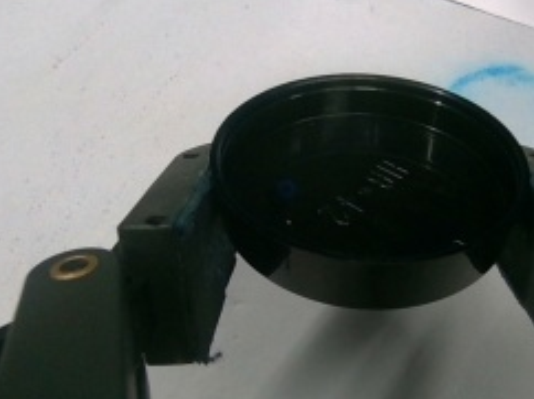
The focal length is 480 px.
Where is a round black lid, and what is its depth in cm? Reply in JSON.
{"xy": [369, 203], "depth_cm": 9.8}
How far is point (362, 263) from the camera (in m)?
0.071
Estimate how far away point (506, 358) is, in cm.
12.1
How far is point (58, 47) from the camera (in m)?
0.188
